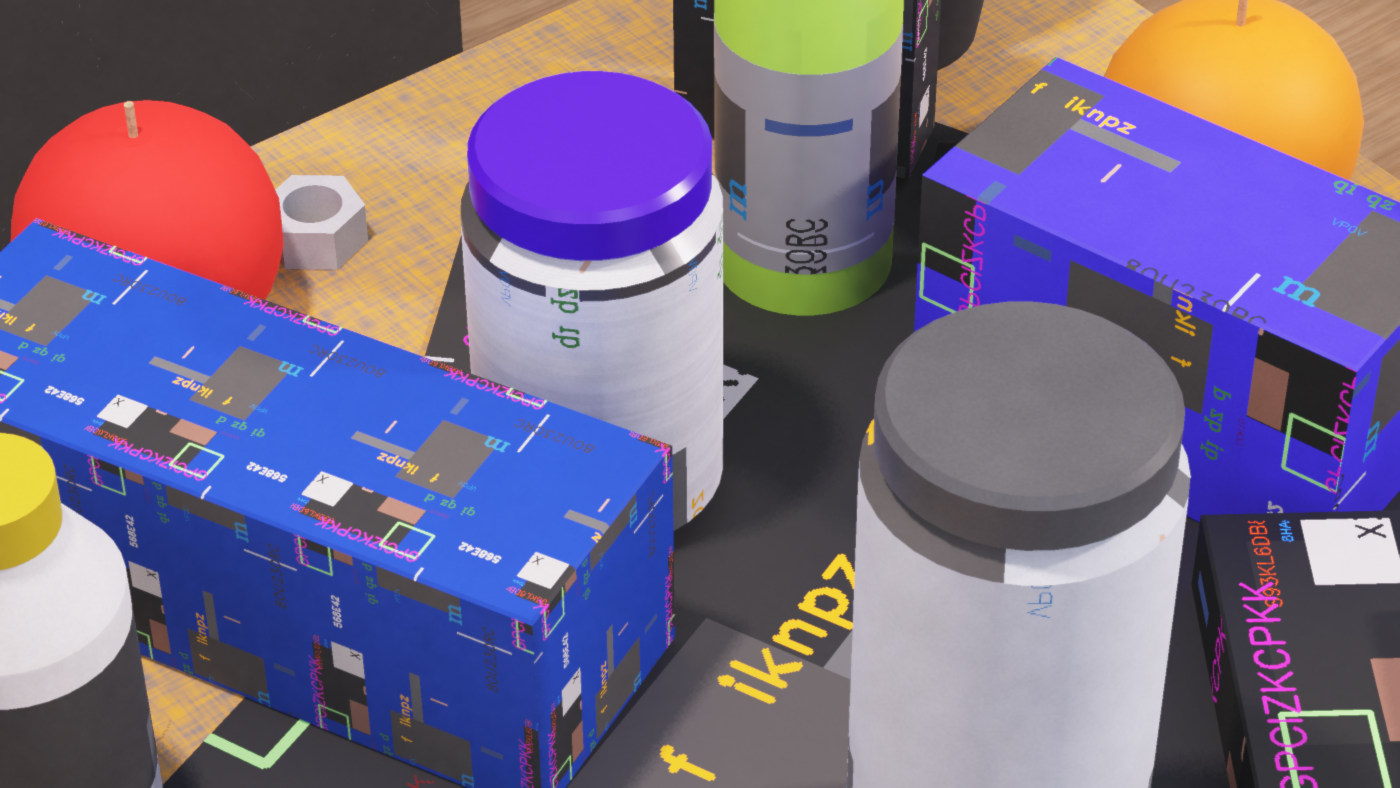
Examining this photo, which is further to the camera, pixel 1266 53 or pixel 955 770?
pixel 1266 53

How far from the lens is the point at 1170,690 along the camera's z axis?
82.6 centimetres

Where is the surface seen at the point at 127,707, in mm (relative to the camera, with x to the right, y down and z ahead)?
(-129, 71, 760)

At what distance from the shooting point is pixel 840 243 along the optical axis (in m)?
0.915

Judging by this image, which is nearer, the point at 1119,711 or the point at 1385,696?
the point at 1119,711

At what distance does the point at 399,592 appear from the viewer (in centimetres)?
76.7

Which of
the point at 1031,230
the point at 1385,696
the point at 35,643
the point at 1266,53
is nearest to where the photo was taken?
the point at 35,643

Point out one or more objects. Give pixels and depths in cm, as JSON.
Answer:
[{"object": "nut", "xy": [331, 219], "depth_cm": 94.2}]

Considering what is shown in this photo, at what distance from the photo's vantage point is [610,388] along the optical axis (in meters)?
0.818

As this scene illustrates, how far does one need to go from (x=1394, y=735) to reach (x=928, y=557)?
0.163 m

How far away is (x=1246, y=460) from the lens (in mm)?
845

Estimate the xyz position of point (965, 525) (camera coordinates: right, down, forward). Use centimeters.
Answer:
(5.3, 2.6, 66.5)

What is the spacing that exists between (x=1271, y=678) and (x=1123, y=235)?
0.121m

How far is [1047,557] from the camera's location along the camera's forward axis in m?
0.668

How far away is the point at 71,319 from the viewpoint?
82.8 cm

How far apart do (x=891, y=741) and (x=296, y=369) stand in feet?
0.613

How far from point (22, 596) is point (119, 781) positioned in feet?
0.205

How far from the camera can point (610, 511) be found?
2.549 feet
